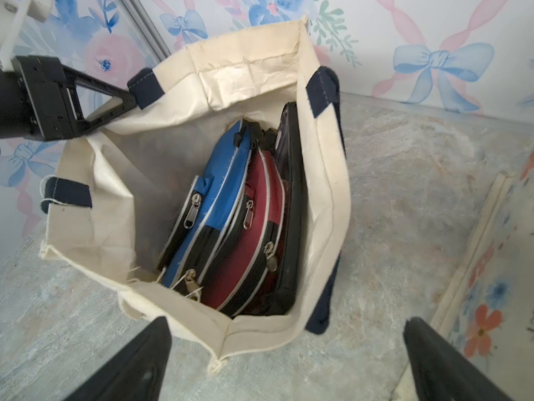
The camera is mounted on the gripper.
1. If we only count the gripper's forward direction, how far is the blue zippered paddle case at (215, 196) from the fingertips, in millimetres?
around 196 millimetres
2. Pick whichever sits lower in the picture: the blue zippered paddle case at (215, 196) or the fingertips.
the fingertips
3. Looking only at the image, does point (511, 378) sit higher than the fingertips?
no
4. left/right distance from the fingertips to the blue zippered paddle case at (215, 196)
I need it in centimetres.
9.5 centimetres left
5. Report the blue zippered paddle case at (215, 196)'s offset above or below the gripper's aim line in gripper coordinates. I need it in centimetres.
5.2 centimetres down
